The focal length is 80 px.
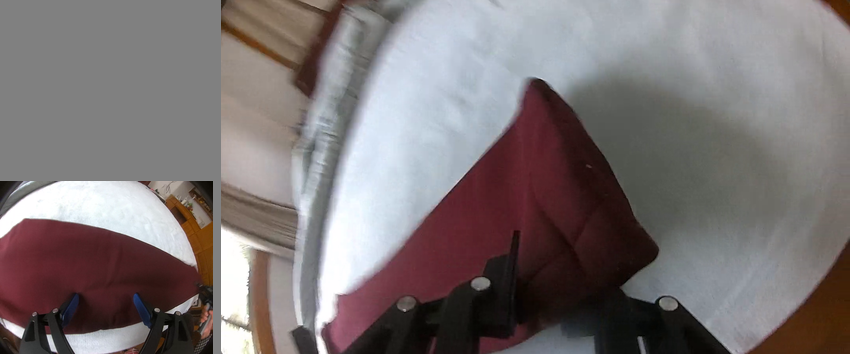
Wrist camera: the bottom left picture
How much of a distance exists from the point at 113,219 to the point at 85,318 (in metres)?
0.246

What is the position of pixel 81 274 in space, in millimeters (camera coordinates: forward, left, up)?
(126, 41, -4)

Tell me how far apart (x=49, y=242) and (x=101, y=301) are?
5.66 inches

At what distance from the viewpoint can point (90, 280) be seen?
129 millimetres

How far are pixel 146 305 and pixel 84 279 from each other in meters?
0.097

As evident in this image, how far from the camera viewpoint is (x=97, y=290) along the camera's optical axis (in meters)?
0.132

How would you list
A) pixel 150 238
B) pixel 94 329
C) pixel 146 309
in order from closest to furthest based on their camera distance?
pixel 146 309, pixel 94 329, pixel 150 238

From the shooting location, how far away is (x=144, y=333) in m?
0.145

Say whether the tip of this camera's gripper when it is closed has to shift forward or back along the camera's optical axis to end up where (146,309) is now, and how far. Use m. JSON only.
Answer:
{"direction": "back", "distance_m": 0.052}

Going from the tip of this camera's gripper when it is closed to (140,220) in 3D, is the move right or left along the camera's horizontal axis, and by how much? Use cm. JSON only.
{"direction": "right", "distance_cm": 12.2}

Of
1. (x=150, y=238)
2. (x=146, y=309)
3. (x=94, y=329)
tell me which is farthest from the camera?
(x=150, y=238)

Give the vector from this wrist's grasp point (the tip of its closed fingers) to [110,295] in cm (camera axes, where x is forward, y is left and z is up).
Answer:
(0.5, -0.5, -0.4)

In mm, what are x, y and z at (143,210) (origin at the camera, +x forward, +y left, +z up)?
(280, -174, 296)

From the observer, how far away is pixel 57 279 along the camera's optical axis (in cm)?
11.9

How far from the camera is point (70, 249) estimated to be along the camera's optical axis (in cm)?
12.4

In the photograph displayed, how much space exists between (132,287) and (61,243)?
6.09 inches

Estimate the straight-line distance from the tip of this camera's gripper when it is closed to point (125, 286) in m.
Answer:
0.038

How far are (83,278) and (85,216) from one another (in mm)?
161

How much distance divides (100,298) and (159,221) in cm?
43.7

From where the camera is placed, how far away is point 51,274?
117 mm

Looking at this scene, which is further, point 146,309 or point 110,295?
point 110,295

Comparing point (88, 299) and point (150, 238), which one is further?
point (150, 238)

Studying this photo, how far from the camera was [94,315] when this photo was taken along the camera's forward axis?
122mm

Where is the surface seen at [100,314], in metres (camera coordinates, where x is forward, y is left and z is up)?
(0.124, 0.012, -0.072)

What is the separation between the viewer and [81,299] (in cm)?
12.3

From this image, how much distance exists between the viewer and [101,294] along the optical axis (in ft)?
0.435

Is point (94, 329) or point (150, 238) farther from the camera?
point (150, 238)
